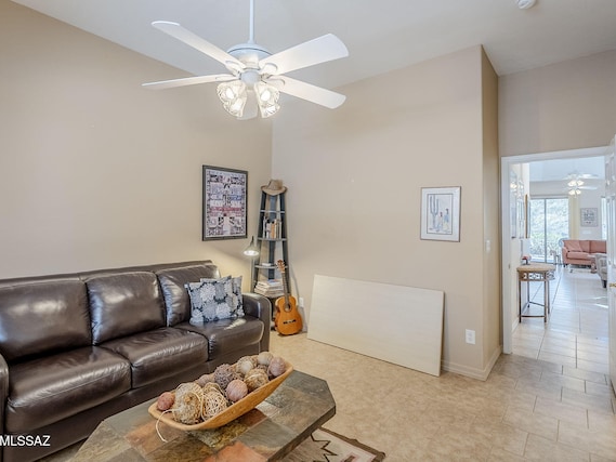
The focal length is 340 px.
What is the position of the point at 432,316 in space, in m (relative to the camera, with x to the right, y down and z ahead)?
(1.16, 0.80, 3.22)

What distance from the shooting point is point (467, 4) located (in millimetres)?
2470

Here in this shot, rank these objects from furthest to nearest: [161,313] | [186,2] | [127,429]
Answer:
[161,313] → [186,2] → [127,429]

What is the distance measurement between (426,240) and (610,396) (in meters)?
1.82

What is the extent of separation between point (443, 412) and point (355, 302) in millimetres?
1428

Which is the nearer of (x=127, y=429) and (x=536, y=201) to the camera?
(x=127, y=429)

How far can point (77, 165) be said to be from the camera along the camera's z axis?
9.19 feet

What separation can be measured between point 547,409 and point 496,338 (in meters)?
1.04

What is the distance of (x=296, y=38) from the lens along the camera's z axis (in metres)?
2.89

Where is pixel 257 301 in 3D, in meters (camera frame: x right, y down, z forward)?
(-0.48, 0.66, 3.22)

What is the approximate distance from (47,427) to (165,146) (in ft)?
8.11

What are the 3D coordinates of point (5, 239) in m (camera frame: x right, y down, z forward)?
(-2.20, 0.06, 2.45)

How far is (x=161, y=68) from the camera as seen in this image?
3.38 metres

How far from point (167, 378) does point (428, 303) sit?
91.6 inches

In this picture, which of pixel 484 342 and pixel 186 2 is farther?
pixel 484 342

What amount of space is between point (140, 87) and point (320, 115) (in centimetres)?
195

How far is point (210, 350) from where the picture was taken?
266 centimetres

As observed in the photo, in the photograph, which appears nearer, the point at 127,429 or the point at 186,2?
the point at 127,429

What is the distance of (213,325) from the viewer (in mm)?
2894

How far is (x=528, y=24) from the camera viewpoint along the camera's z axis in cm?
270

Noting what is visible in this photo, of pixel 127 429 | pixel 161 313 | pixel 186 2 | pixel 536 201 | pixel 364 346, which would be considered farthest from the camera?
pixel 536 201

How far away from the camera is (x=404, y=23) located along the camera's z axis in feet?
8.79

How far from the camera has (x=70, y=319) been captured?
2.39 m
